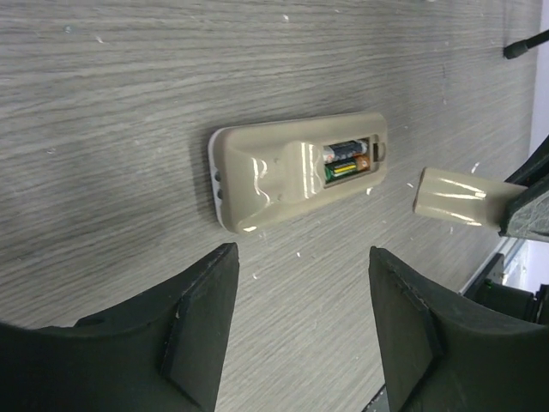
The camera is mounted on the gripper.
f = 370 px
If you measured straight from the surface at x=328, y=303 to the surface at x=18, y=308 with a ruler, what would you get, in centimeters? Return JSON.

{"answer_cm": 17.6}

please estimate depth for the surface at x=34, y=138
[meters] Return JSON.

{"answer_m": 0.127}

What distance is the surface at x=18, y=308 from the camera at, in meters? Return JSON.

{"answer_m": 0.131}

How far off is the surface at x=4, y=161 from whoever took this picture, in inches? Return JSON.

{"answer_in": 4.8}

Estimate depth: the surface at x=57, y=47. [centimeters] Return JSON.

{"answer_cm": 12.8}

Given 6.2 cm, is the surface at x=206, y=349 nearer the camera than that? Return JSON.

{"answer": false}

